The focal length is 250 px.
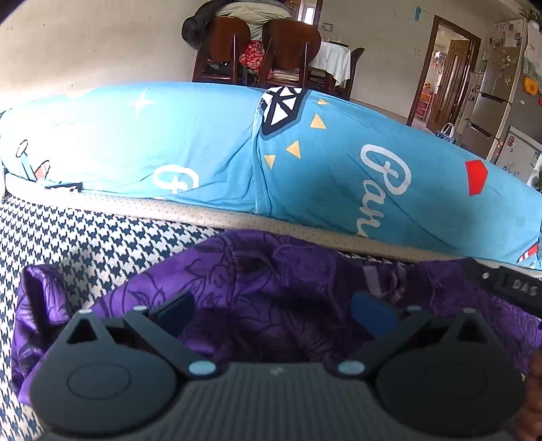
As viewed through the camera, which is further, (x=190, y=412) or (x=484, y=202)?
(x=484, y=202)

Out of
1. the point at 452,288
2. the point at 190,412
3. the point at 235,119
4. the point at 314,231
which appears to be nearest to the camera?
the point at 190,412

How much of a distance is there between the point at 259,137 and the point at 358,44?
390.6 cm

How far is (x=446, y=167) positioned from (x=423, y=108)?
441.9 centimetres

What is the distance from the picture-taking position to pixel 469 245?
0.35 m

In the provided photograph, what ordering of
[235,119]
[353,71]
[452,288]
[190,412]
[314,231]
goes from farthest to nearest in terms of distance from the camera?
[353,71], [314,231], [235,119], [452,288], [190,412]

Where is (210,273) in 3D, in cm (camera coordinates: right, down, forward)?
(-5.8, 3.5, 21.1)

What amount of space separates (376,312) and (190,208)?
0.29 meters

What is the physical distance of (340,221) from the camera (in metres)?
0.34

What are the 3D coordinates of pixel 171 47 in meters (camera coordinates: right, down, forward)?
(-0.649, -1.147, 1.144)

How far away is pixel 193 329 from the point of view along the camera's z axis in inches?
7.25

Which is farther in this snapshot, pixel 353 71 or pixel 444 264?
pixel 353 71

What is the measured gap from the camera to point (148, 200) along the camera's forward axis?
0.33m

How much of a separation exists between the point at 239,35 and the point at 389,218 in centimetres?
148.7

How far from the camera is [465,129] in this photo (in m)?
1.94

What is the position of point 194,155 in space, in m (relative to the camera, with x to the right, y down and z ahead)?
(-0.112, -0.105, 0.317)

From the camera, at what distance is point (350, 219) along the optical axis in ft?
1.13

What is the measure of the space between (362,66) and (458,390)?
4107 mm

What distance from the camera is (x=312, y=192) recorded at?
1.082 ft

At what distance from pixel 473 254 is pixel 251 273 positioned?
15.70 inches

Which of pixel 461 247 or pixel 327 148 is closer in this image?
pixel 327 148

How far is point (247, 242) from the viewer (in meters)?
0.23

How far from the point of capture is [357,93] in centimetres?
328.8
